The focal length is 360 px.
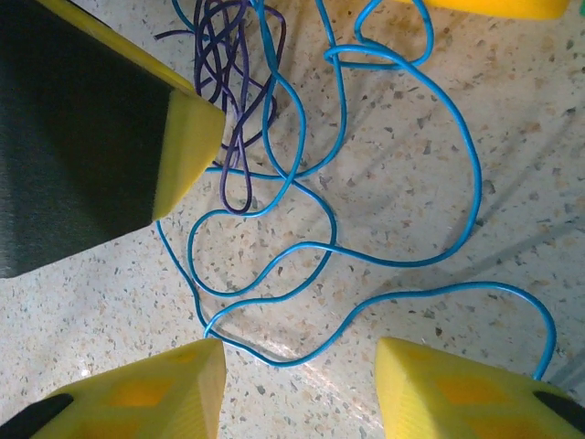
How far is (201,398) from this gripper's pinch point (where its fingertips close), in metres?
0.028

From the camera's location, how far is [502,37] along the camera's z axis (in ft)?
0.341

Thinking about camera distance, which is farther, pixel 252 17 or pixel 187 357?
pixel 252 17

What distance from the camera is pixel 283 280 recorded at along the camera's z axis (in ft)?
0.453

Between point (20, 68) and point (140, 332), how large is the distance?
0.148m

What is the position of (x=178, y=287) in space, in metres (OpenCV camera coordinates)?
(-0.054, 0.030, 0.166)

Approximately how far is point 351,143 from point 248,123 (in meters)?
0.048

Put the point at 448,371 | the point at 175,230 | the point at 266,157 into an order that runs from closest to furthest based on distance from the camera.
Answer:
the point at 448,371
the point at 266,157
the point at 175,230

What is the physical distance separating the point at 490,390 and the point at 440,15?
0.109 meters

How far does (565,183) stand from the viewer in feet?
0.312

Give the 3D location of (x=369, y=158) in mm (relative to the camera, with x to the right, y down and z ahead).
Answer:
(26, -22, 123)

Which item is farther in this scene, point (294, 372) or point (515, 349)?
point (294, 372)

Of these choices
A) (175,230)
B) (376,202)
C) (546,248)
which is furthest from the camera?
(175,230)

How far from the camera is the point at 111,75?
0.070 m

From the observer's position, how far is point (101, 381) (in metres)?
0.068

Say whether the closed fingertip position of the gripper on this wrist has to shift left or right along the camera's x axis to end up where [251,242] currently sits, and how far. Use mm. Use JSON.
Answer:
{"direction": "left", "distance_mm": 19}

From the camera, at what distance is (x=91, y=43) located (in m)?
0.066

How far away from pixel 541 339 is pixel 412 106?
0.078m

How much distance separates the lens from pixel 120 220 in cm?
8.9

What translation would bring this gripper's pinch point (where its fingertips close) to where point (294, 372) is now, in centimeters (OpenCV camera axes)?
(-0.1, 2.1, 4.1)

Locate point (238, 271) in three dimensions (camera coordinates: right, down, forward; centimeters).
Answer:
(-2.3, 2.0, 14.9)

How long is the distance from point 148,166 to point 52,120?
0.075 feet

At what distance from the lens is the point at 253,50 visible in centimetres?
15.1

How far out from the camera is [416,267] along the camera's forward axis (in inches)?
4.46

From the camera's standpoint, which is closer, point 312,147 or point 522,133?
point 522,133

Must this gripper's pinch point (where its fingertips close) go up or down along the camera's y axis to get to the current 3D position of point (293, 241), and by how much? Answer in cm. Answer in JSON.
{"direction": "up", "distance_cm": 2.7}

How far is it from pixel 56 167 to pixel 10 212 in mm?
13
